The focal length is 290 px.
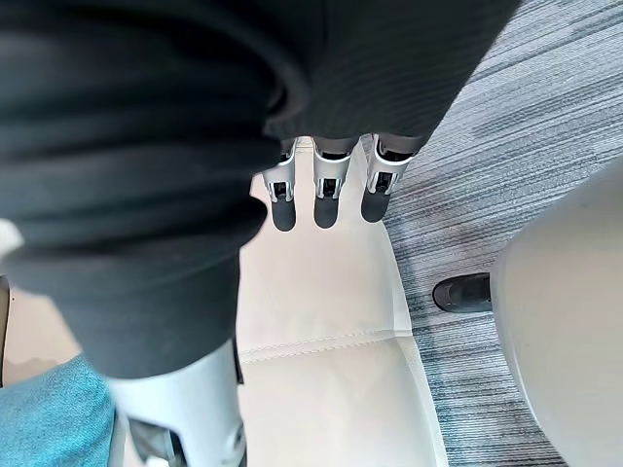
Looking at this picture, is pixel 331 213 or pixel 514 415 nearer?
pixel 331 213

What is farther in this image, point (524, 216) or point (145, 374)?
point (524, 216)

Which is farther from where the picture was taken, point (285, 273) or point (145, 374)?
point (285, 273)

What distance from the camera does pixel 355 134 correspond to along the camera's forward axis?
8.2cm

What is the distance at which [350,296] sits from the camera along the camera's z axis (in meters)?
0.29

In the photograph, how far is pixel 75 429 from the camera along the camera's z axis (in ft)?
0.91

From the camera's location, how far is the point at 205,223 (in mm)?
54

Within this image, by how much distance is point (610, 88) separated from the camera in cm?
51.7

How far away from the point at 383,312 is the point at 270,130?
0.934 ft

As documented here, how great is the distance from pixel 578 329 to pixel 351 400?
0.18 meters

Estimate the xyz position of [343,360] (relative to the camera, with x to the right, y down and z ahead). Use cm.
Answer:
(3.7, 10.4, 26.8)

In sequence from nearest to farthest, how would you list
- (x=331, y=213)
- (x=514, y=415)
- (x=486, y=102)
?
(x=331, y=213), (x=514, y=415), (x=486, y=102)

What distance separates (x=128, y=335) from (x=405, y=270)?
61.0 cm

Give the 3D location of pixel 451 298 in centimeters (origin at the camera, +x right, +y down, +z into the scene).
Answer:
(27.5, 9.7, 54.8)

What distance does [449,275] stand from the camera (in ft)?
1.90

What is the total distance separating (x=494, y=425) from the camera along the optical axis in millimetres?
506

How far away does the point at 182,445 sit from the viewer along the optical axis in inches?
2.42

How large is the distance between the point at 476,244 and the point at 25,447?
68.8 cm

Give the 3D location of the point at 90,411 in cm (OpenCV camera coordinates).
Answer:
(-20.8, 16.2, 28.8)

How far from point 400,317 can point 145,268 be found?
0.36m

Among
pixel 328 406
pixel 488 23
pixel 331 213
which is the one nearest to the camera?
pixel 488 23

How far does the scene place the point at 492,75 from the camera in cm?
61.3

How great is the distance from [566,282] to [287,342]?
0.21 metres
